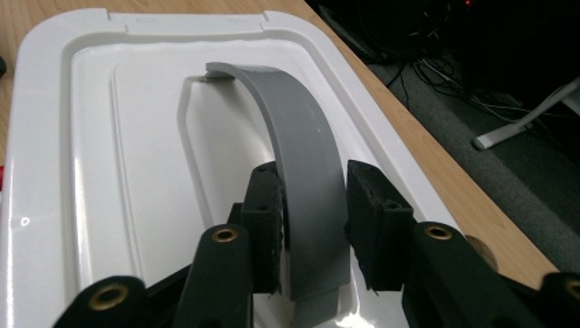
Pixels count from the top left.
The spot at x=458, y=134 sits 1.46 meters from the camera.
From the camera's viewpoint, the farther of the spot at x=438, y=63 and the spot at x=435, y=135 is the spot at x=438, y=63.
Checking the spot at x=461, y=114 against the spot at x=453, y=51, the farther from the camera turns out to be the spot at x=453, y=51.
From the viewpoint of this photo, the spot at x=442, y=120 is 1.49 meters away.
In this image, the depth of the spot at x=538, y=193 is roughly 1.37 meters.
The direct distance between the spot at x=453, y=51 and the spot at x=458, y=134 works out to 0.70 meters.
